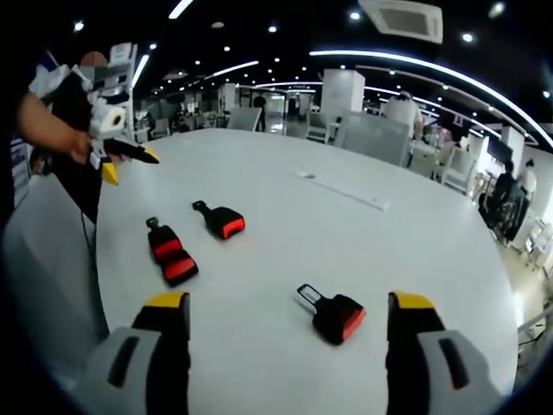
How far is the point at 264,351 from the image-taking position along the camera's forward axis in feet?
0.50

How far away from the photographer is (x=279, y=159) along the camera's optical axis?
74.0cm

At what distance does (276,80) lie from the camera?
228.52 inches

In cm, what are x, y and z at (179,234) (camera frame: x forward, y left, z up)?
(31.0, 18.0, -4.8)

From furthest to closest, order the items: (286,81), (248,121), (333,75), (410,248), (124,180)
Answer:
(286,81) → (333,75) → (248,121) → (124,180) → (410,248)

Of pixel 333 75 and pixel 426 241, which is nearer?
pixel 426 241

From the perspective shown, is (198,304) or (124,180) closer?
(198,304)

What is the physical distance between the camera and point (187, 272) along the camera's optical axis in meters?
0.22

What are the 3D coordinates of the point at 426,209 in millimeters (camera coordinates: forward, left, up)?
(448, -467, -2)

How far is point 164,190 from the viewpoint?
46.7 cm

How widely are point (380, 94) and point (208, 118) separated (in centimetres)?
578.0

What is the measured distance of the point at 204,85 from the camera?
17.701ft

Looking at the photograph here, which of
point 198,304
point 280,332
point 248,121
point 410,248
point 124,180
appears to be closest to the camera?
point 280,332

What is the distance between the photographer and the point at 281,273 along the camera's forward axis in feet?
0.82

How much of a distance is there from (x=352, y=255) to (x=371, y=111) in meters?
6.59

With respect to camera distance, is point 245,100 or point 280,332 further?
point 245,100

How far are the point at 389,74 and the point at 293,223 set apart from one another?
6.10 meters

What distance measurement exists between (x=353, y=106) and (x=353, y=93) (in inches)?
15.39

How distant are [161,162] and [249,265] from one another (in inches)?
28.63

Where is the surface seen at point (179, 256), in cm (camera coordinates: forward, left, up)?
(22.8, 13.5, -6.7)

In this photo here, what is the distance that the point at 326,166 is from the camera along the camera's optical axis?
70.0 centimetres

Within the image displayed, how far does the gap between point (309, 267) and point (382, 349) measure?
161mm

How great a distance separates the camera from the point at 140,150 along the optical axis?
10.42 inches
